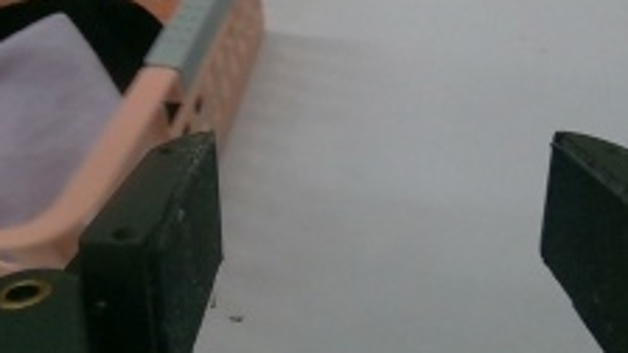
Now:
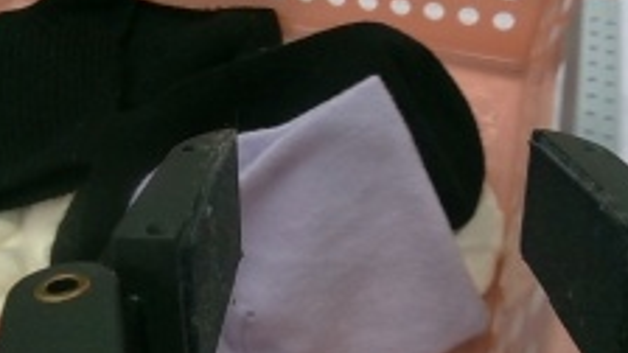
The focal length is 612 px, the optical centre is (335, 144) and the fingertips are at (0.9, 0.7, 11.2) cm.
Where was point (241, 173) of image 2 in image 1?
out of view
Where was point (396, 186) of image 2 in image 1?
[87, 94]
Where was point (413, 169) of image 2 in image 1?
[101, 80]
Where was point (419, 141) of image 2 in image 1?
[104, 60]
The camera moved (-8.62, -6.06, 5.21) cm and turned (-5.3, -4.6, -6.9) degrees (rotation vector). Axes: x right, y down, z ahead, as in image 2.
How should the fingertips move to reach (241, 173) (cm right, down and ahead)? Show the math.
Match in image 1: out of view, so can't triangulate
Estimated depth ≈ 16.2 cm
Right of the camera = (x − centre x) × depth ÷ focal length = (241 − 335) × 16.2 ÷ 612 = -2.5 cm
Down from the camera = (y − centre y) × depth ÷ focal length = (173 − 144) × 16.2 ÷ 612 = 0.8 cm
Offset = (right, down, depth) − fingertips = (-2.5, 0.8, 16.2) − (0.9, 0.7, 11.2) = (-3.4, 0.1, 5.0) cm
Between the fingers? no
